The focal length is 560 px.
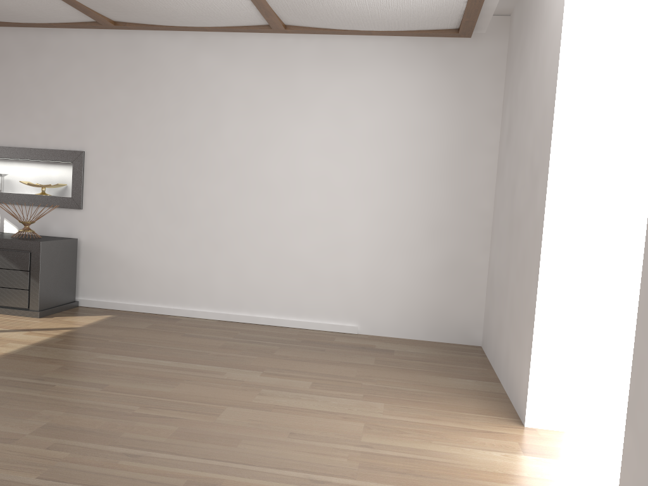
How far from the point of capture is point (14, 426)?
2430 mm

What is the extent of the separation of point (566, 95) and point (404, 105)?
189cm

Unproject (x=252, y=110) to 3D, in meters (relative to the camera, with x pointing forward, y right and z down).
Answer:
(4.67, -0.60, -1.10)

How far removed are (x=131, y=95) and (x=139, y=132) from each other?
0.33 m

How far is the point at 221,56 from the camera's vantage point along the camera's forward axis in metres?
4.69

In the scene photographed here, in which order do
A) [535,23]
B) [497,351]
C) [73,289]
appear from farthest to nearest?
[73,289], [497,351], [535,23]

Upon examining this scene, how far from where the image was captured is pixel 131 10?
4005mm

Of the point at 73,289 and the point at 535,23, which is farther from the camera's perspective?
the point at 73,289

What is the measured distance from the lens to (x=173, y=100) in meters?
4.77

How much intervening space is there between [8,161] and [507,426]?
4928mm

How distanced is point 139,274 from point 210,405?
2386mm

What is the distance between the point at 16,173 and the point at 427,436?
460 centimetres

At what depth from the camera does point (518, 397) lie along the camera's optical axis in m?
3.02

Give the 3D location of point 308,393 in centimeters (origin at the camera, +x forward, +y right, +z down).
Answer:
(311, -9, 83)

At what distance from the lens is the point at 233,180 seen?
15.5 ft

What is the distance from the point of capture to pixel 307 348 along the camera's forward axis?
13.4 ft

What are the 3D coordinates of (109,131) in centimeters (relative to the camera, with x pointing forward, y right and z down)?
(487, -187, -97)

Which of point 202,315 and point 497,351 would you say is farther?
point 202,315

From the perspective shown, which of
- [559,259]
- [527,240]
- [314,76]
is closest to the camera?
[559,259]

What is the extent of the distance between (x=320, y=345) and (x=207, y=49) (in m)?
2.62

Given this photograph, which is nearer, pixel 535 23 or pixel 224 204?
pixel 535 23

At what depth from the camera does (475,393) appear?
130 inches

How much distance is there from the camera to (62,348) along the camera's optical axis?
3636 millimetres
